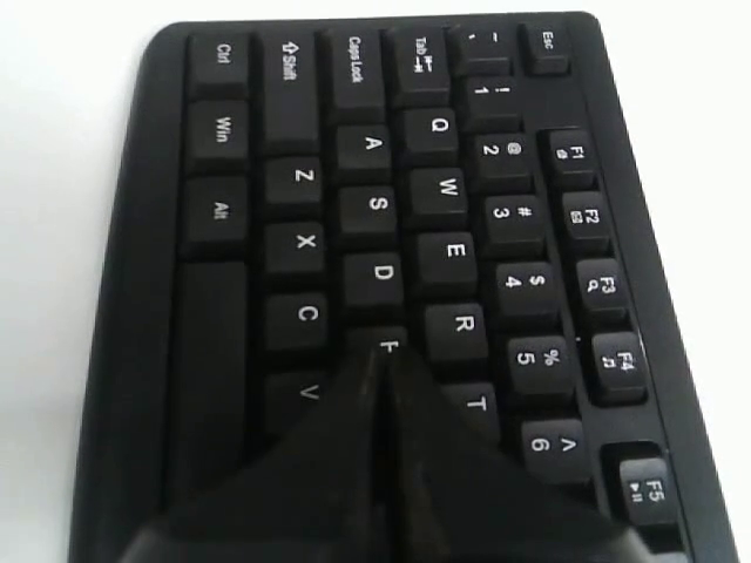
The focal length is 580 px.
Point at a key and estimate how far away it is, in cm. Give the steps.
Pixel: (215, 202)
Edge pixels: (215, 177), (215, 258)
Apparent size = 258 - 177 = 81 px
True size ~ 2.2 cm
Distance = focal length * true size / apparent size = 580 * 2.2 / 81 = 15.8 cm
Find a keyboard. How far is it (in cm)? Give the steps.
Pixel: (340, 187)
Edge pixels: (102, 287), (665, 287)
Apparent size = 665 - 102 = 563 px
True size ~ 14.2 cm
Distance = focal length * true size / apparent size = 580 * 14.2 / 563 = 14.6 cm
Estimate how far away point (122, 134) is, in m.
0.170
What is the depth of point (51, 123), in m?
0.169
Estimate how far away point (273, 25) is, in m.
0.173
